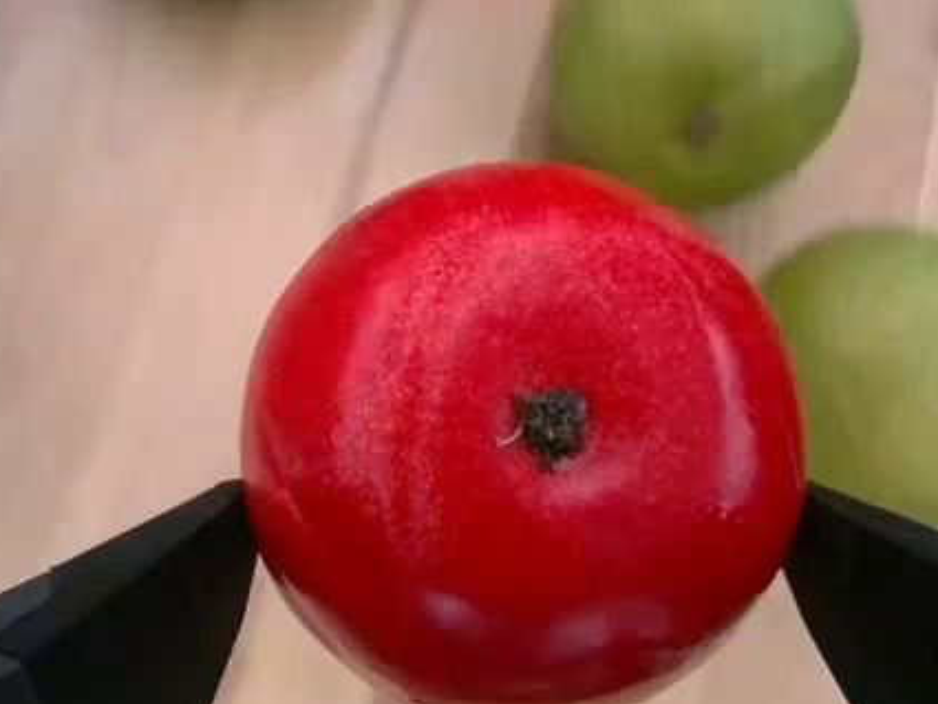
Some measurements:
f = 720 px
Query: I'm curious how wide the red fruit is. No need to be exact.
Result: 72mm.
